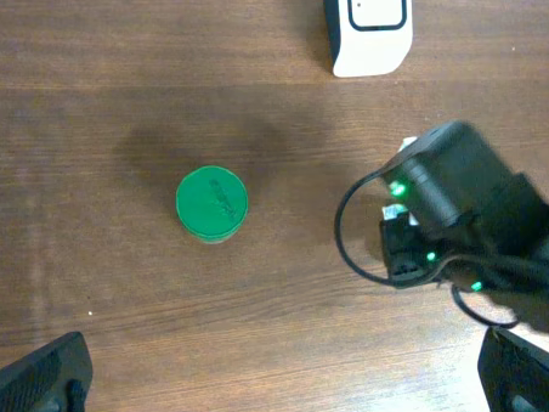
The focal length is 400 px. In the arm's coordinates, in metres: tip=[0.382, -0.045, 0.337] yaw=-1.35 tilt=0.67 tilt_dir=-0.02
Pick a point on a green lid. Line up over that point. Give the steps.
Green lid: pixel (211, 199)
Going straight down, the gripper lands at: (226, 302)
Offset right in the picture ≈ -0.020 m
Offset up in the picture ≈ 0.095 m
Picture right, in the arm's axes = (cos(yaw), sin(yaw)) = (cos(-1.35), sin(-1.35)) = (0.219, -0.976)
Picture up, in the arm's axes = (-sin(yaw), cos(yaw)) = (0.976, 0.219)
Move = offset right × picture right + offset up × picture up = -0.020 × (0.219, -0.976) + 0.095 × (0.976, 0.219) = (0.088, 0.040) m
Target = tip + move = (0.382, -0.045) + (0.088, 0.040) = (0.470, -0.005) m
Length of the move = √(0.088² + 0.040²) = 0.097 m
Already lined up (within 0.02 m)? 0.097 ≥ 0.02, so no
